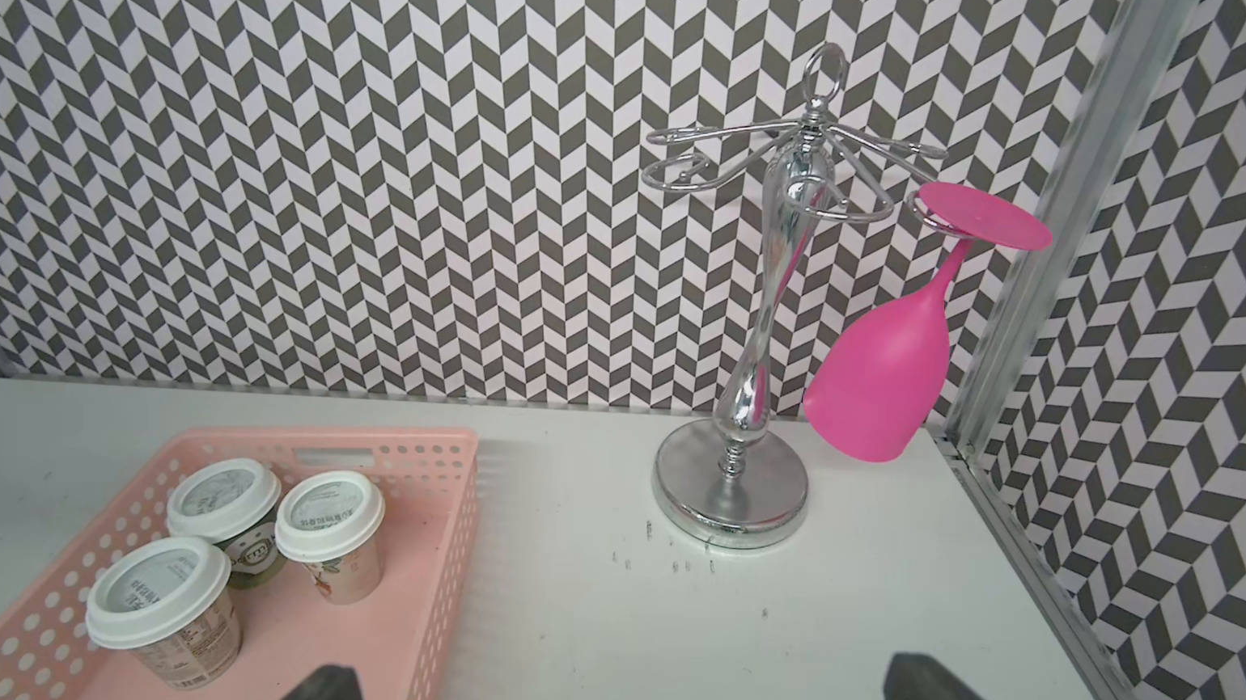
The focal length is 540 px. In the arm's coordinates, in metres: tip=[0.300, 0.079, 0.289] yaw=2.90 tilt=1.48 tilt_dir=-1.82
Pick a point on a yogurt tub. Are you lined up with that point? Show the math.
Yogurt tub: pixel (162, 610)
Spot straight below the gripper: below the image
Error right in the image: about -0.258 m
Error up in the image: about 0.150 m
Image right, in the arm's axes = (cos(yaw), sin(yaw)) = (cos(2.90), sin(2.90)) = (-0.971, 0.239)
Image up, in the arm's axes = (-sin(yaw), cos(yaw)) = (-0.239, -0.971)
Move = error right * image right + error up * image up = -0.258 * (-0.971, 0.239) + 0.150 * (-0.239, -0.971) = (0.215, -0.207) m
Target = tip + move = (0.300, 0.079) + (0.215, -0.207) = (0.515, -0.128) m
Length of the move = sqrt(0.215^2 + (-0.207)^2) = 0.298 m
Lined up (within 0.02 m)? 0.298 >= 0.02, so no
